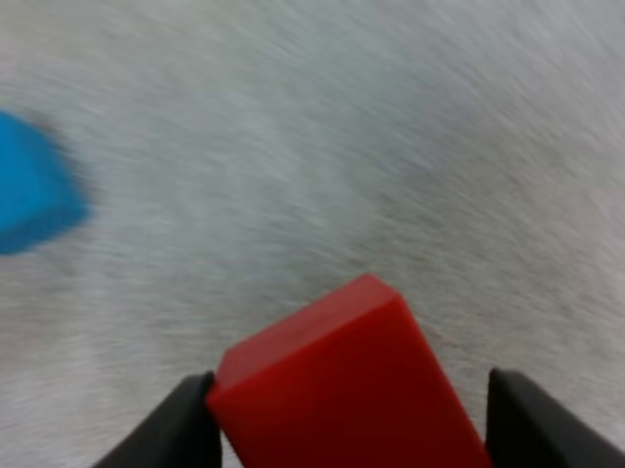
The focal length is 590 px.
**Question:** camera distance: the point at [463, 331] less than the small red cube at [352, 391]? Return a boolean.
**Answer:** false

**Question:** distance camera the point at [115, 150]
(Unit: millimeters) Say it as you would aloud.
**Answer:** two hundred fifty-five millimetres

**Question:** How far does the camera sit from the point at [140, 401]? (Unit: millimeters) Say it as you would aloud.
**Answer:** two hundred fifty-four millimetres

**Question:** what is distance of the point at [402, 207] to the camera
(Unit: millimeters) Say it as you would aloud.
**Answer:** two hundred sixty-six millimetres

